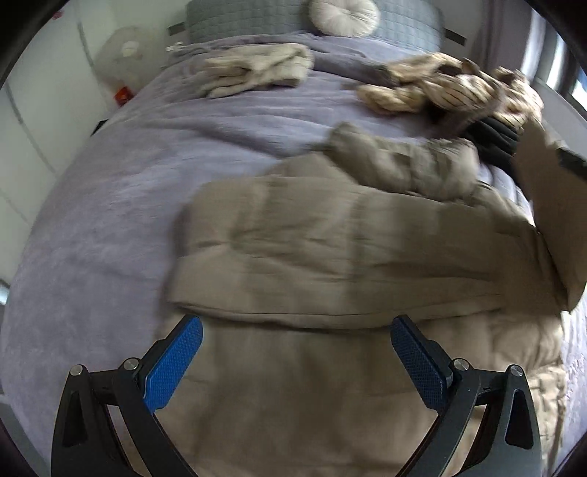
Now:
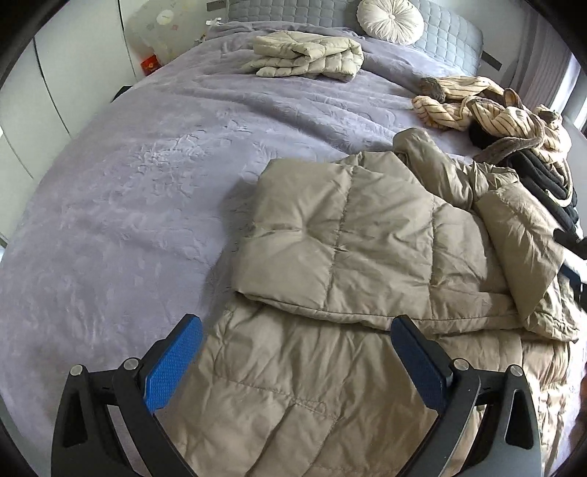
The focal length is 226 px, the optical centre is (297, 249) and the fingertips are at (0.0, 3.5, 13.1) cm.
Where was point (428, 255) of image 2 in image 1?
[344, 249]
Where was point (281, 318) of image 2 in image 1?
[212, 322]
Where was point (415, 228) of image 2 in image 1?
[331, 224]
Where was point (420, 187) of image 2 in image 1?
[343, 181]
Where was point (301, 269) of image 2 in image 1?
[220, 279]
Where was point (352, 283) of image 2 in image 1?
[262, 286]
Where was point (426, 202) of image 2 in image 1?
[345, 196]
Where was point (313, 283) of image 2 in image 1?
[229, 289]
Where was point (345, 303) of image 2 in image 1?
[256, 304]
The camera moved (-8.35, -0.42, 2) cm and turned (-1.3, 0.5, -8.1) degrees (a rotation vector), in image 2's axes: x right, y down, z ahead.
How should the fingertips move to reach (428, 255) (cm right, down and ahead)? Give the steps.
In image 1: (344, 249)
Lens distortion: too large to triangulate
Depth by eye ≈ 19.2 cm
Right of the camera ≈ 12.7 cm
Down from the camera ≈ 0.6 cm
Offset = (right, down, depth) - fingertips = (12.7, 0.6, 19.2) - (0.0, 3.5, 13.1) = (12.7, -2.9, 6.1) cm
Between the fingers? no
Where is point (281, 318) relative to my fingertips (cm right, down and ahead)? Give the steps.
In image 1: (212, 322)
Lens distortion: too large to triangulate
Depth by eye ≈ 18.4 cm
Right of the camera ≈ -1.4 cm
Down from the camera ≈ 5.8 cm
Offset = (right, down, depth) - fingertips = (-1.4, 5.8, 18.4) - (0.0, 3.5, 13.1) = (-1.4, 2.3, 5.3) cm
Between the fingers? no
